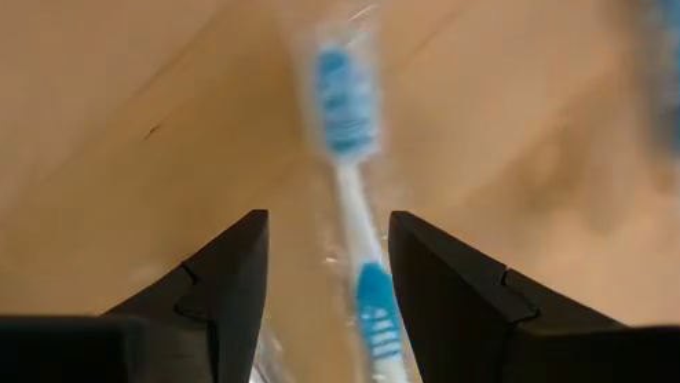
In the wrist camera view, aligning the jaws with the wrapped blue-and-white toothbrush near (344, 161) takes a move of 0.8 centimetres right and 0.6 centimetres up.
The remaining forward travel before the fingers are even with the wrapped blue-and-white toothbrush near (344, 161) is 3.0 centimetres.
